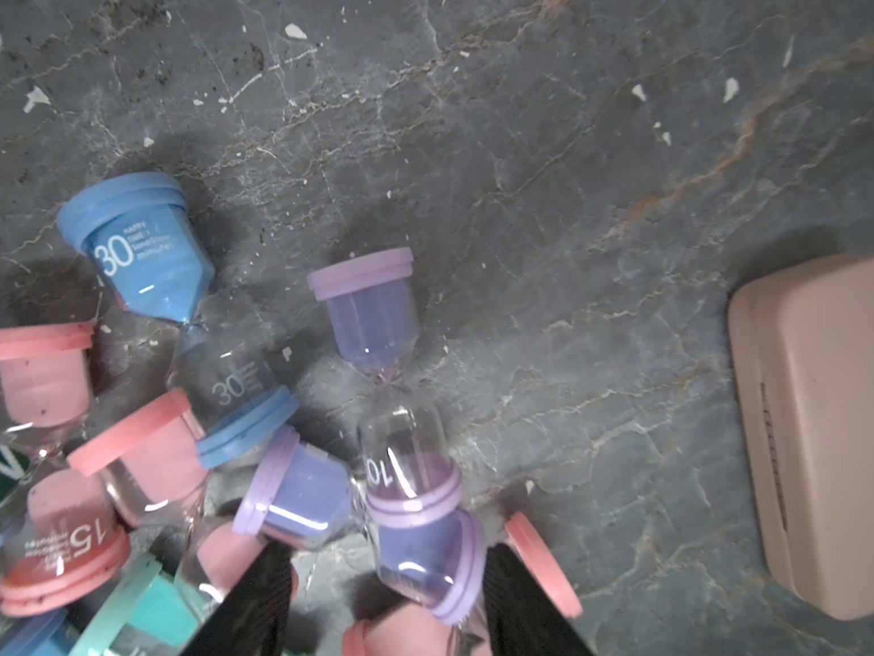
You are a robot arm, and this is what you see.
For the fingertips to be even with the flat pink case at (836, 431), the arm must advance 0.079 meters.
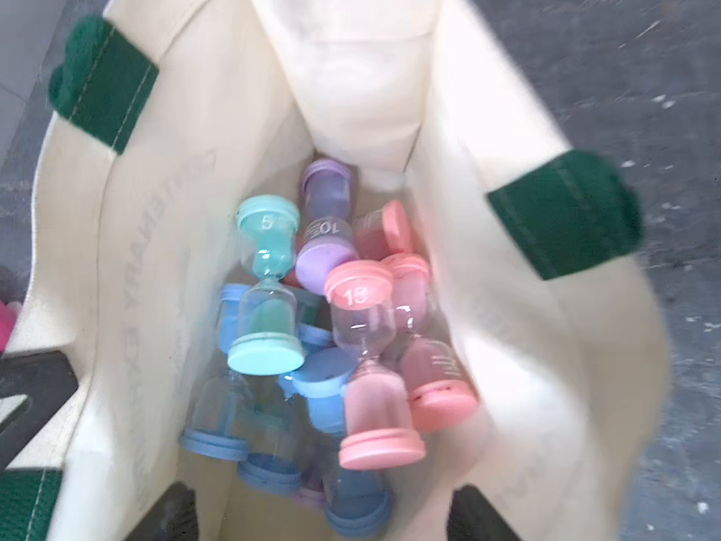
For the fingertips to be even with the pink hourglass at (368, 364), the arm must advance 0.131 meters.
